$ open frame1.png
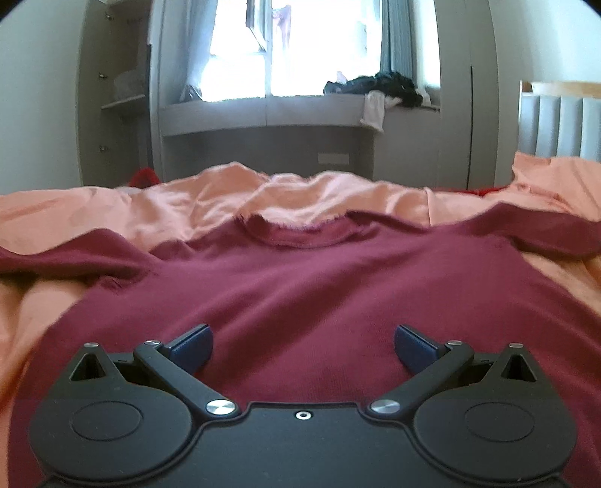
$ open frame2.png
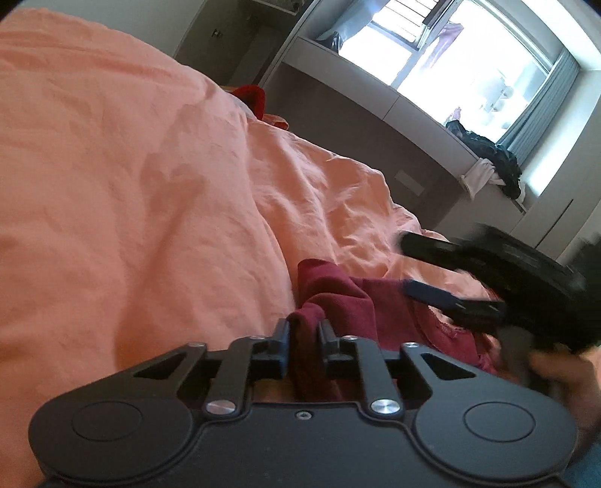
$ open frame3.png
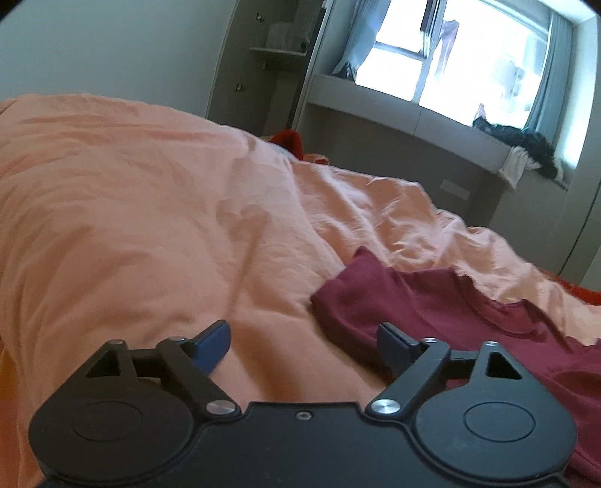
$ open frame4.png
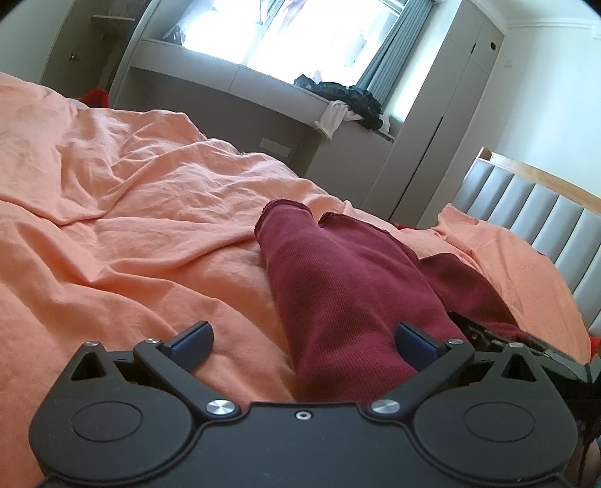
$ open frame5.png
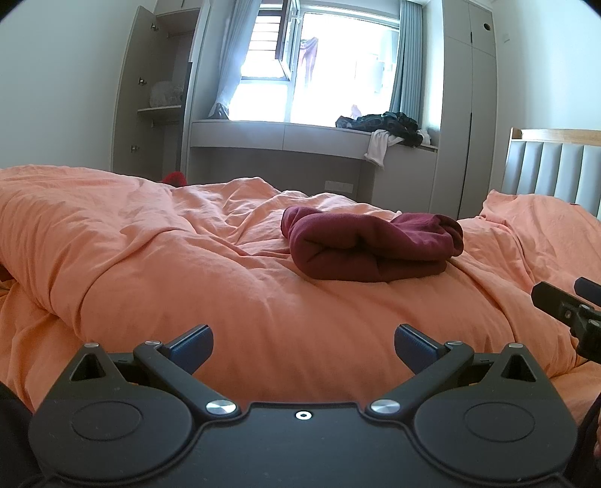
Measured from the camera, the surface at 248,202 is 0.72 m away.
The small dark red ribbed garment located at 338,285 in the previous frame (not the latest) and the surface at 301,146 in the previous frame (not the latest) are 2.07 m apart.
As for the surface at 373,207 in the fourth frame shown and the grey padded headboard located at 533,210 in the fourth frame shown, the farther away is the surface at 373,207 in the fourth frame shown.
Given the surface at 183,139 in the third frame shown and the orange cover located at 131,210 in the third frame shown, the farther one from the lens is the surface at 183,139 in the third frame shown.
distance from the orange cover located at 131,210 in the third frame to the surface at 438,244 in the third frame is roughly 0.45 m
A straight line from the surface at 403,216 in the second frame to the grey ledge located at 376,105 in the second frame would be 1.09 m long.
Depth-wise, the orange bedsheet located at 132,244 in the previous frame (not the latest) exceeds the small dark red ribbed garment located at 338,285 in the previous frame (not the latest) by 0.04 m.
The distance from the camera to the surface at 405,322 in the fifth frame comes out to 0.25 m.
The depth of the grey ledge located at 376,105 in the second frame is 1.35 m.
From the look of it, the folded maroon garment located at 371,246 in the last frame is 0.30 m from the camera.
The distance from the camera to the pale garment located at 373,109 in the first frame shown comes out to 1.44 m.
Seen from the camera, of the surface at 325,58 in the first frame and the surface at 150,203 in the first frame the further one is the surface at 325,58 in the first frame.
